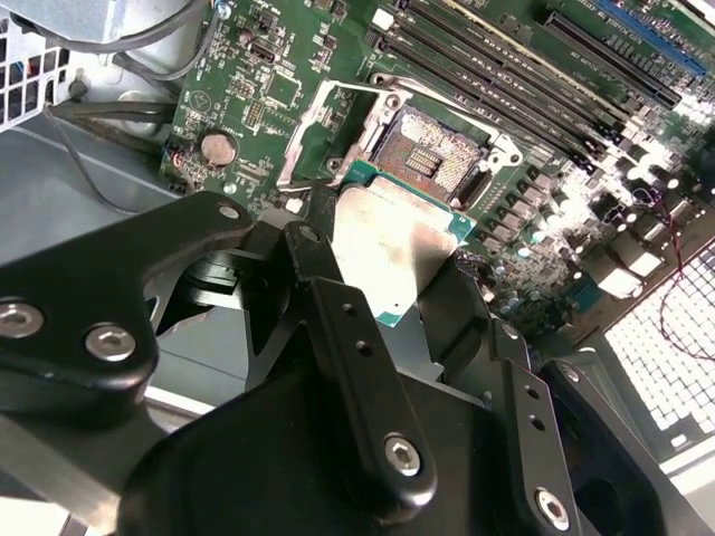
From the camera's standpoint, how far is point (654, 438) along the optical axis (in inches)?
9.41

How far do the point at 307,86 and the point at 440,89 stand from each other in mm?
74

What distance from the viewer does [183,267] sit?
0.091 metres

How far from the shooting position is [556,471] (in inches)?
3.03

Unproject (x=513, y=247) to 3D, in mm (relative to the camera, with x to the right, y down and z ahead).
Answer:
(108, -13, 303)

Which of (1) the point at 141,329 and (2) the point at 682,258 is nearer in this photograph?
(1) the point at 141,329

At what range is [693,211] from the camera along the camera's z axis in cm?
26.7

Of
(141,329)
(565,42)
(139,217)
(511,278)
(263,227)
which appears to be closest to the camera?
(141,329)

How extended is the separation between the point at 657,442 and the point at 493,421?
20.9 centimetres

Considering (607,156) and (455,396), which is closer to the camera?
(455,396)

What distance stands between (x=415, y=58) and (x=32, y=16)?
0.167 meters

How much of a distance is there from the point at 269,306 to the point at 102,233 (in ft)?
0.138

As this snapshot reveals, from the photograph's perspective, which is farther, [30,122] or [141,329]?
[30,122]

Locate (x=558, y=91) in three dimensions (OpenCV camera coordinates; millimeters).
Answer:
(111, -96, 241)

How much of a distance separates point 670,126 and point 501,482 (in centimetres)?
26.4

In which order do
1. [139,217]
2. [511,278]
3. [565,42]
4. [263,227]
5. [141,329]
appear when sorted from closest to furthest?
[141,329] → [139,217] → [263,227] → [565,42] → [511,278]

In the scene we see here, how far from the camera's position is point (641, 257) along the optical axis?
0.273 metres

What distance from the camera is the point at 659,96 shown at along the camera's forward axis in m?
0.237

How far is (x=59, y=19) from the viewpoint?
0.513 ft

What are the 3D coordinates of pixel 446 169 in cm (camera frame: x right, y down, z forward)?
(5.5, -5.9, 27.0)

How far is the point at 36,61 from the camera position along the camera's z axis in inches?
8.65

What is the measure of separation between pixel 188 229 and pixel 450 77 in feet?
0.633

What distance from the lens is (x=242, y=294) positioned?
0.366ft
